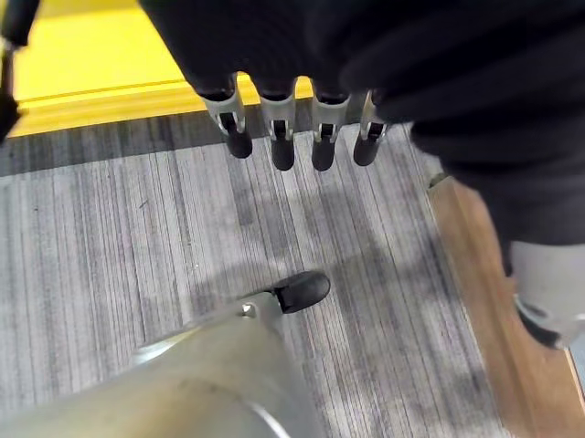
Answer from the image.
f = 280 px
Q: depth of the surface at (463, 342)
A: 552 mm
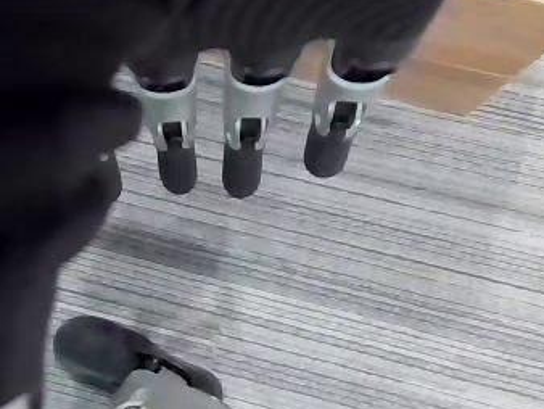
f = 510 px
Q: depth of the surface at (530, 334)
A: 558 mm
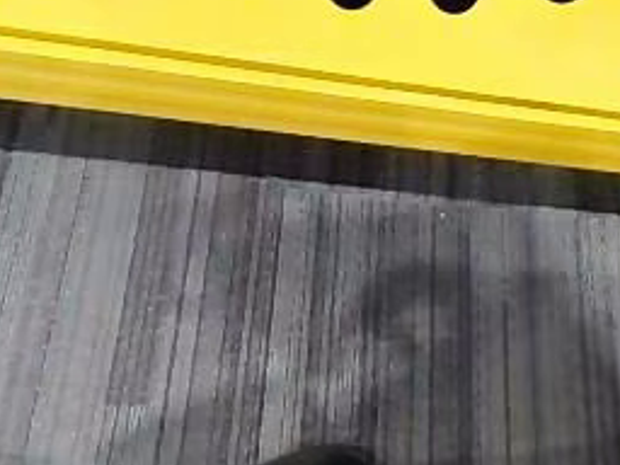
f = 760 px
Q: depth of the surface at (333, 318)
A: 585 mm
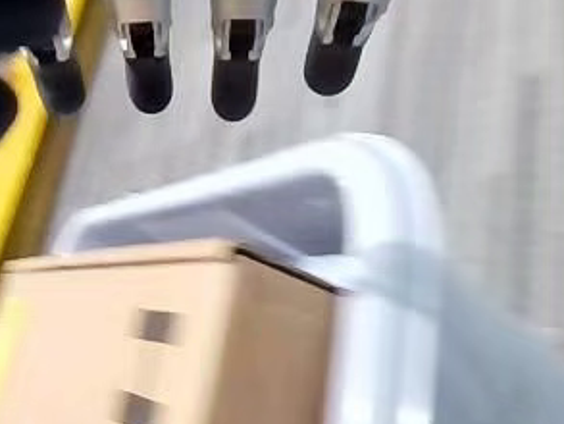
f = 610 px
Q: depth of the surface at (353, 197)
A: 319 mm
